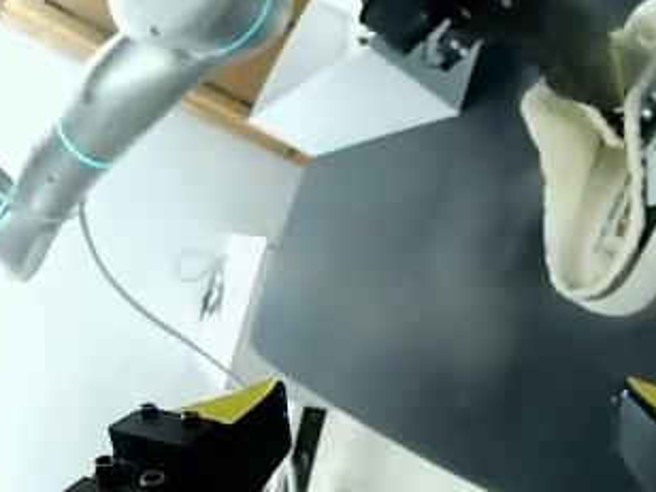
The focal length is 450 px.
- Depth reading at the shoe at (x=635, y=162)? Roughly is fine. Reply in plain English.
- Approximately 0.20 metres.
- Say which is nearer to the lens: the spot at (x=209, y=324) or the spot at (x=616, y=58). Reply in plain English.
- It's the spot at (x=616, y=58).
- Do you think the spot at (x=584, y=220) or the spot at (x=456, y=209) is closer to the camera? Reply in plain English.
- the spot at (x=584, y=220)
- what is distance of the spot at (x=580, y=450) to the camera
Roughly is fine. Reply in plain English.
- 0.25 metres.
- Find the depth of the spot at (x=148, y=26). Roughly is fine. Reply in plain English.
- I'd estimate 0.24 metres.
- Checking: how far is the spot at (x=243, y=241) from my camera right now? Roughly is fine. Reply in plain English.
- Depth: 1.44 metres.
